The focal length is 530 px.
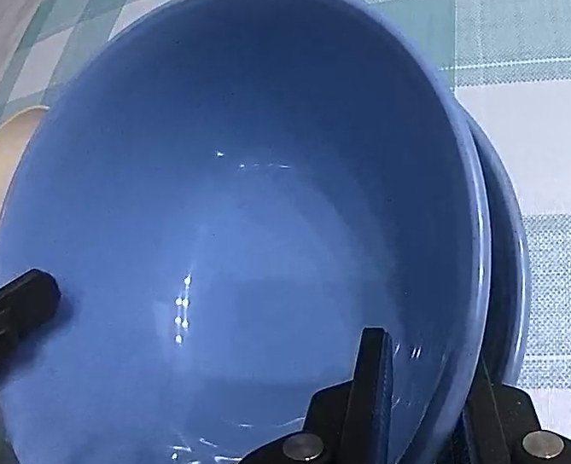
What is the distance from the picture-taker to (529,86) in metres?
0.23

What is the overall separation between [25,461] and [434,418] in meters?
0.14

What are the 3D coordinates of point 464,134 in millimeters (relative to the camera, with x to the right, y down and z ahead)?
(36, -20, 102)

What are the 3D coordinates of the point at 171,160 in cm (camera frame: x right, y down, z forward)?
(-4.4, -2.7, 19.7)

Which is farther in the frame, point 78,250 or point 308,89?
point 78,250

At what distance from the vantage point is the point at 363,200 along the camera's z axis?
168mm

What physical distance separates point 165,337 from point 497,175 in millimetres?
139

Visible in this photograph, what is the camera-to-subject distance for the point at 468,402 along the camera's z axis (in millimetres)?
89

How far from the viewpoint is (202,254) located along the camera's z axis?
0.20 m

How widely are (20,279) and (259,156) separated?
97 millimetres

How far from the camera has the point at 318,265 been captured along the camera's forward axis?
181mm

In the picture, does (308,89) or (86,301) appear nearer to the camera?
(308,89)

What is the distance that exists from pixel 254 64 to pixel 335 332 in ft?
0.31

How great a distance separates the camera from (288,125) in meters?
0.18

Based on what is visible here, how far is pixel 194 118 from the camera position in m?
0.19

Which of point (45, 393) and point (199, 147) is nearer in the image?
point (45, 393)

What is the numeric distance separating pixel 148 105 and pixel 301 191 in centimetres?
6.6

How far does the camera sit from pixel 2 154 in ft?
1.34

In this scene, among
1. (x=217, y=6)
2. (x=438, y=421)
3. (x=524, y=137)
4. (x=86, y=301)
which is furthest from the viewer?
(x=524, y=137)

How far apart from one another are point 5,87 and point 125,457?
0.49m

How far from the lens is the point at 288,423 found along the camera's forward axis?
6.77 inches

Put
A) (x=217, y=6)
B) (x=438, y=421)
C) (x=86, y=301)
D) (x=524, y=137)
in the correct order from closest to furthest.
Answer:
(x=438, y=421) < (x=217, y=6) < (x=86, y=301) < (x=524, y=137)

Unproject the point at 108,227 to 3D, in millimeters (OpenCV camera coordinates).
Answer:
(-70, -1, 197)
